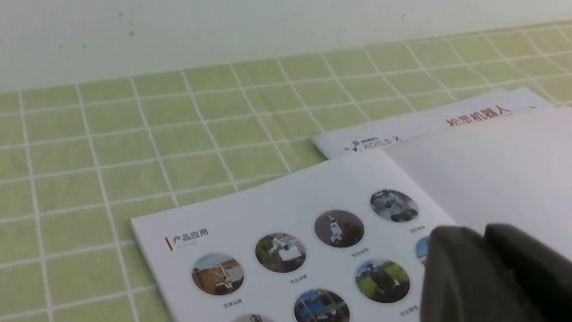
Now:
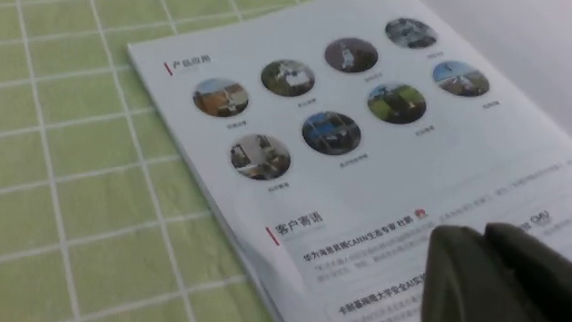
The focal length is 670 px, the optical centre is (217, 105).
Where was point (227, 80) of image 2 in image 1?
[224, 255]
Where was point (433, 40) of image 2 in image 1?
[415, 213]
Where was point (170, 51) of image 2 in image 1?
[171, 225]
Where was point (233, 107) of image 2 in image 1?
[229, 284]
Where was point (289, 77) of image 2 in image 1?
[282, 251]
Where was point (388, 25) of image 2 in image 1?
[373, 196]
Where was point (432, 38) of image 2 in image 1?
[414, 211]
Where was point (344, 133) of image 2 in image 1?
[334, 312]
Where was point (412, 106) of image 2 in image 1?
[397, 284]
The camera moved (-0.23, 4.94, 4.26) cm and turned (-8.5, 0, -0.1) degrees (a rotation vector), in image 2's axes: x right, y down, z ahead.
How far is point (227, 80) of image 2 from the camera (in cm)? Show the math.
Same point in image 1: (224, 255)
Lens distortion: small
With the camera's turn undone = (224, 255) rotated by (8.5, 0, 0.1) degrees = (224, 153)
Shift in y = 153 - 80 = 73 px
Pixels from centre = 153 - 105 = 48 px
Depth = (focal length * move down - pixels from centre * move ahead) / shift = (670 * 4.94 - 48 * 4.26) / 73 = (3309.8 - 204.48) / 73 = 3105.32 / 73 = 42.5 cm
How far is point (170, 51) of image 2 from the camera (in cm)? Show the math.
Same point in image 1: (171, 225)
Lens distortion: small
With the camera's turn undone = (171, 225) rotated by (8.5, 0, 0.1) degrees = (172, 124)
Shift in y = 124 - 51 = 73 px
Pixels from centre = 124 - 105 = 19 px
Depth = (focal length * move down - pixels from centre * move ahead) / shift = (670 * 4.94 - 19 * 4.26) / 73 = (3309.8 - 80.94) / 73 = 3228.86 / 73 = 44.2 cm
